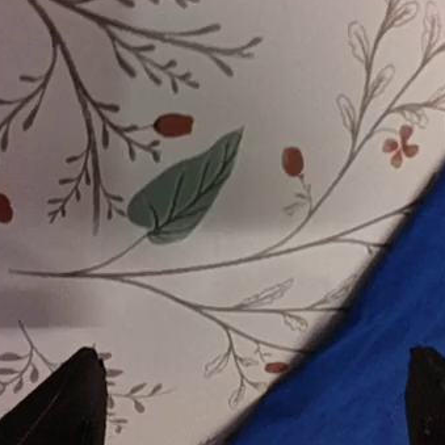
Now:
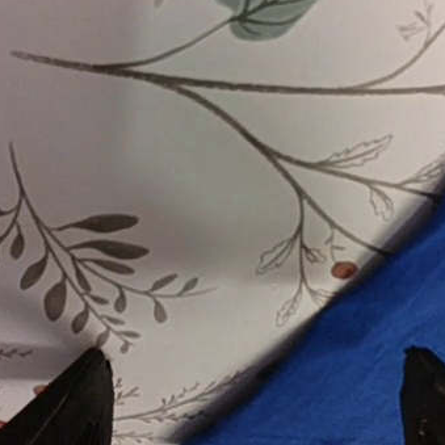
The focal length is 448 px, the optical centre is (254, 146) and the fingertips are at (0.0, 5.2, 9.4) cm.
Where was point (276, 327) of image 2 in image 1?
[230, 408]
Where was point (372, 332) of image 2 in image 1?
[309, 407]
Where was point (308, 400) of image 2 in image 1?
out of view
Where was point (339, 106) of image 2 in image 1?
[243, 270]
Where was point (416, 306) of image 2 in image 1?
[347, 385]
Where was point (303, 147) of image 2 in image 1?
[221, 299]
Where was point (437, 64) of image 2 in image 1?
[324, 223]
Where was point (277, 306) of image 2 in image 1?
[227, 395]
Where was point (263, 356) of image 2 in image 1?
[225, 428]
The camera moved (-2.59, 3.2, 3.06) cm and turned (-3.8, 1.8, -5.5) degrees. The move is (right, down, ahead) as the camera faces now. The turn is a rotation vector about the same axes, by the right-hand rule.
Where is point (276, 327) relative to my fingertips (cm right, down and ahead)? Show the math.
Same point in image 1: (230, 408)
Lens distortion: too large to triangulate
Depth ≈ 10.7 cm
Right of the camera ≈ 0.5 cm
Down from the camera ≈ 4.6 cm
From the fingertips = (right, down, depth) − fingertips = (0.5, 4.6, 10.7) − (0.0, 5.2, 9.4) = (0.5, -0.6, 1.3) cm
Between the fingers? maybe
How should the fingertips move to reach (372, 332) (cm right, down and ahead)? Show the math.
Same point in image 1: (309, 407)
Lens distortion: large, but it has little effect on this depth
Corrected for the turn = (309, 407) rotated by (3.8, -1.8, 5.5) degrees = (270, 371)
Parallax in x = 270 − 372 = -102 px
Pixels from centre = 270 − 254 = 16 px
Depth = (focal length × move right − pixels from centre × move ahead) ÷ parallax = (448 × (-2.59) − 16 × 3.06) ÷ (-102) = (-1160.32 − 48.96) ÷ (-102) = -1209.28 ÷ (-102) = 11.9 cm
Right of the camera ≈ 3.4 cm
Down from the camera ≈ 5.4 cm
From the fingertips = (right, down, depth) − fingertips = (3.4, 5.4, 11.9) − (0.0, 5.2, 9.4) = (3.4, 0.2, 2.5) cm
Between the fingers? no
